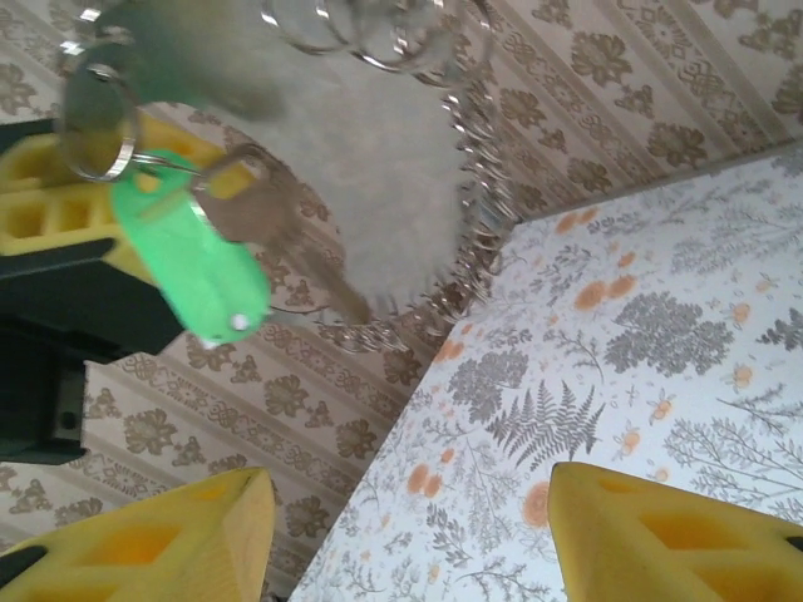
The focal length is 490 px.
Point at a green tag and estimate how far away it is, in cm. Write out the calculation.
Location: (216, 289)
Opposite edges: (153, 275), (218, 234)
Apparent size = sqrt((218 - 153)**2 + (275 - 234)**2) = 77 px
True size ~ 1.8 cm
Depth = focal length * true size / apparent size = 490 * 1.8 / 77 = 11.5 cm
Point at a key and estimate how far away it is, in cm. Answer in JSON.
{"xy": [260, 216], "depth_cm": 12.8}
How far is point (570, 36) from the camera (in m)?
0.513
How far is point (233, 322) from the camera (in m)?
0.117
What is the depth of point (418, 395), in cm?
75.2
